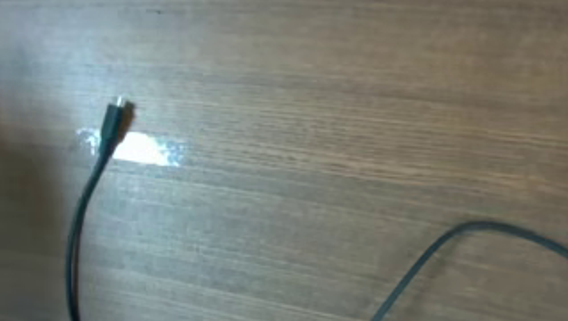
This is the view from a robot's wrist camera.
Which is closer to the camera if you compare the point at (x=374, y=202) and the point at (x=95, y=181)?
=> The point at (x=374, y=202) sits closer.
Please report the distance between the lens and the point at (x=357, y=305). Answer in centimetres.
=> Somewhere near 33.2 centimeters.
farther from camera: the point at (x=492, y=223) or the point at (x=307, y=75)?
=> The point at (x=307, y=75) is farther.
